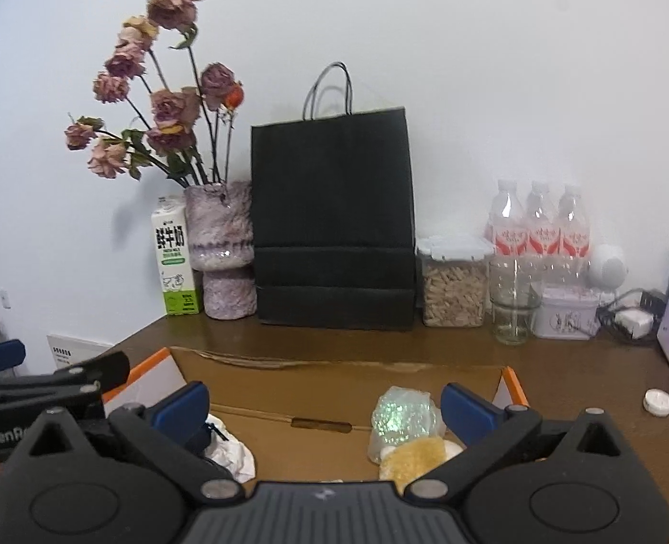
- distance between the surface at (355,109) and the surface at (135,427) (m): 0.598
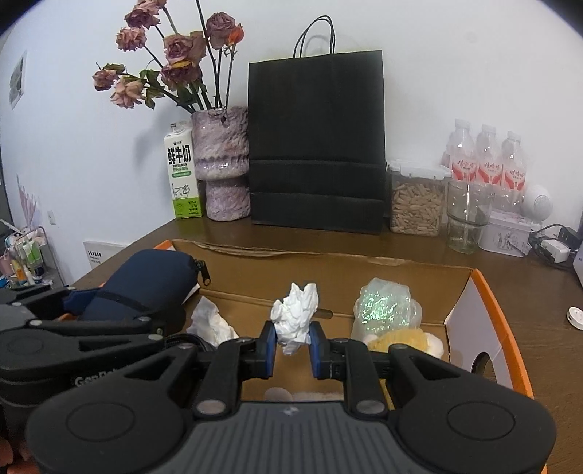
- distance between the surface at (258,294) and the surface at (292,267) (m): 0.055
